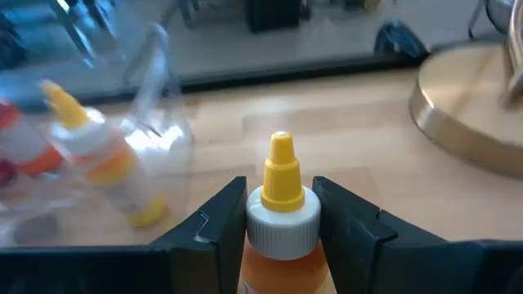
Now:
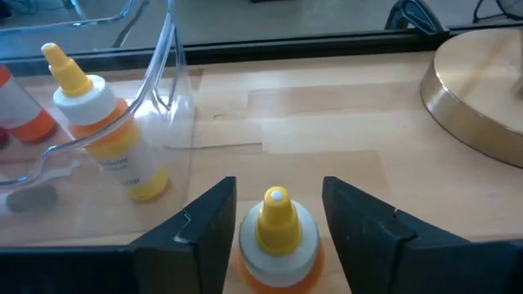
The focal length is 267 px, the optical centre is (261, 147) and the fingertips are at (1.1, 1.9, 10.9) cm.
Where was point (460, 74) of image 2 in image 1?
[448, 90]
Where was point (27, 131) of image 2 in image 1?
[33, 164]
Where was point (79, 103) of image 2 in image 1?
[79, 136]
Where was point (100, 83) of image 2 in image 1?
[98, 117]
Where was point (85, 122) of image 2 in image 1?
[85, 153]
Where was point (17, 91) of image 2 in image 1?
[26, 128]
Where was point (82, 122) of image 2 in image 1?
[82, 153]
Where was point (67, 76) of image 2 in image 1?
[67, 112]
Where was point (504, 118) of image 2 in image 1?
[493, 131]
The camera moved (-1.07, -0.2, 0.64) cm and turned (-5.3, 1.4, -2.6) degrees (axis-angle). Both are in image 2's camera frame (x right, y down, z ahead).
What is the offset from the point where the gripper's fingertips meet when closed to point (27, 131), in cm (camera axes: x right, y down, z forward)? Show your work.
In image 1: (33, 164)
Lens distortion: small
Corrected for the turn = (33, 164) rotated by (5.3, -1.4, 2.6) degrees = (21, 129)
Parallax in x = 21 - 27 = -6 px, too small to triangulate
Depth by eye: about 23.9 cm
Right of the camera: about -21.3 cm
Down from the camera: about -1.5 cm
From the fingertips = (right, down, depth) - fingertips = (-21.3, -1.5, 23.9) - (1.1, 1.9, 10.9) = (-22.4, -3.4, 13.0) cm
Between the fingers? no
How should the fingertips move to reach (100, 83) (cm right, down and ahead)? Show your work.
In image 1: (98, 117)
Lens distortion: small
Corrected for the turn = (98, 117) rotated by (5.3, -1.4, 2.6) degrees = (88, 83)
Parallax in x = 88 - 100 = -12 px
Pixels from centre = 88 - 261 = -173 px
Depth = (focal length * move right - pixels from centre * move ahead) / parallax = (267 * (-1.07) - (-173) * 0.64) / (-12) = (-285.69 - (-110.72)) / (-12) = -174.97 / (-12) = 14.6 cm
Right of the camera = (x - centre x) * depth / focal length = (100 - 261) * 14.6 / 267 = -8.8 cm
Down from the camera = (y - centre y) * depth / focal length = (83 - 147) * 14.6 / 267 = -3.5 cm
From the fingertips = (right, down, depth) - fingertips = (-8.8, -3.5, 14.6) - (1.1, 1.9, 10.9) = (-9.9, -5.4, 3.7) cm
Between the fingers? no
